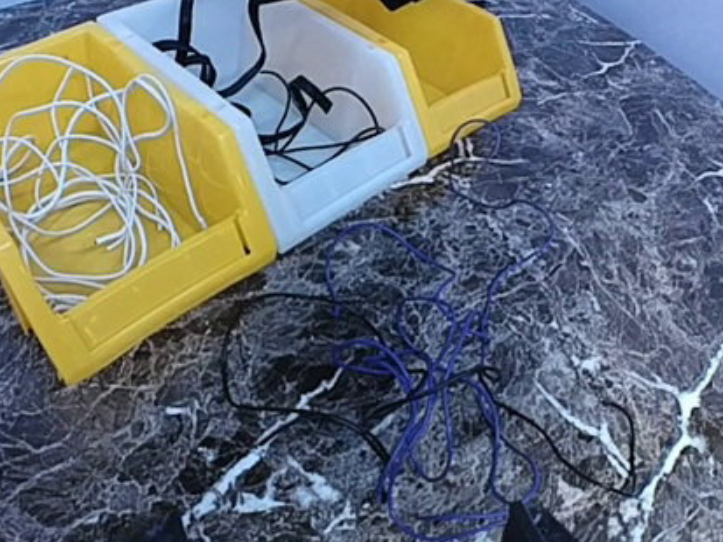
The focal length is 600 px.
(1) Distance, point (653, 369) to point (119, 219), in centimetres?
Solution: Around 31.1 centimetres.
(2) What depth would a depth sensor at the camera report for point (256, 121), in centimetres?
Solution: Around 39.3 centimetres.
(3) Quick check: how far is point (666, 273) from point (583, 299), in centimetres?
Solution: Around 8.1 centimetres.
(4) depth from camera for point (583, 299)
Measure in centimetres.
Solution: Around 34.5 centimetres.
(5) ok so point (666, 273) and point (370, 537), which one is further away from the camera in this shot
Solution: Point (666, 273).
